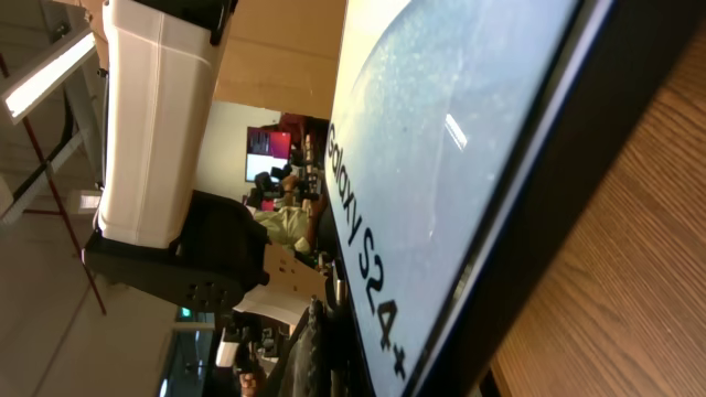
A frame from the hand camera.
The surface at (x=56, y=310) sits 127.5 in from the camera.
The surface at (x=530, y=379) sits 15.8 in from the camera.
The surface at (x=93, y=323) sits 137.7 in from the camera.
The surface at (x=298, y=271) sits 14.9 in from the camera.
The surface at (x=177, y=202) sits 10.4 in from the camera.
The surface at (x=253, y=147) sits 127.5 in from the camera.
